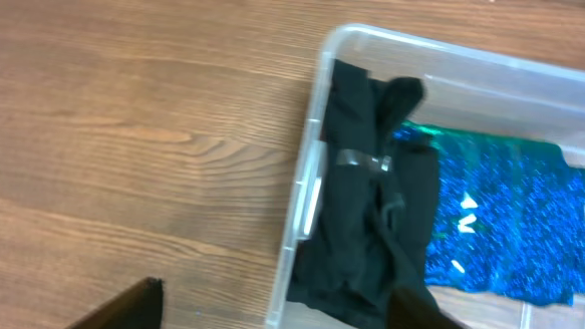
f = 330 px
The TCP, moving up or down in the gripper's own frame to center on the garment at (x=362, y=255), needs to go 10.0 cm down.
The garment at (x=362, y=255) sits 19.1 cm from the gripper's fingertips.
